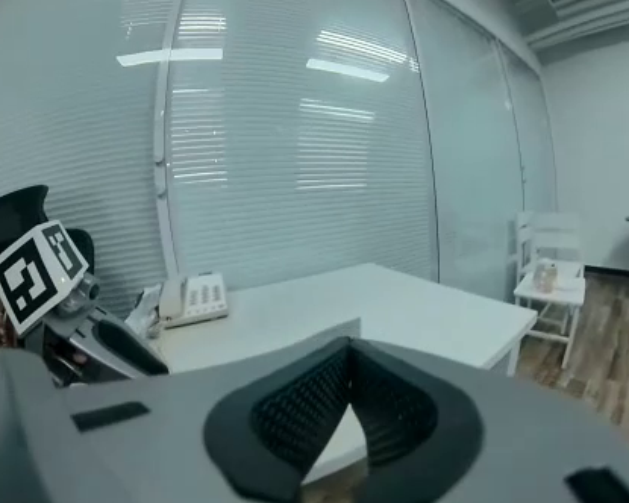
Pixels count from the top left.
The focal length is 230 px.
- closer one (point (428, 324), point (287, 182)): point (428, 324)
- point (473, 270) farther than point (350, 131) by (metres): 0.33
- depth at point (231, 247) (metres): 0.71
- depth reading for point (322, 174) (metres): 0.77
